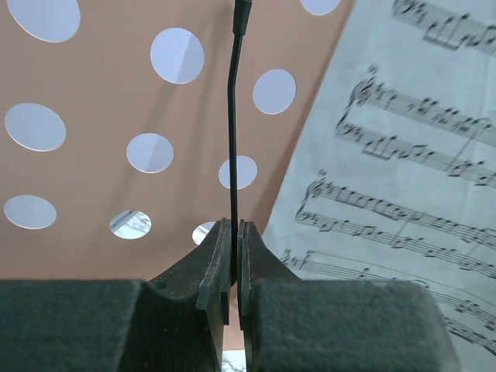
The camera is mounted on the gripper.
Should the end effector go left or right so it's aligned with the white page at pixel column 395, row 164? Right
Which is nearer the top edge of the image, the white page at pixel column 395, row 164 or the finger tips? The white page at pixel column 395, row 164
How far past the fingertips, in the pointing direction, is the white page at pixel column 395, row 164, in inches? 1.2 inches
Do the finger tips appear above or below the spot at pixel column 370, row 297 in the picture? Above
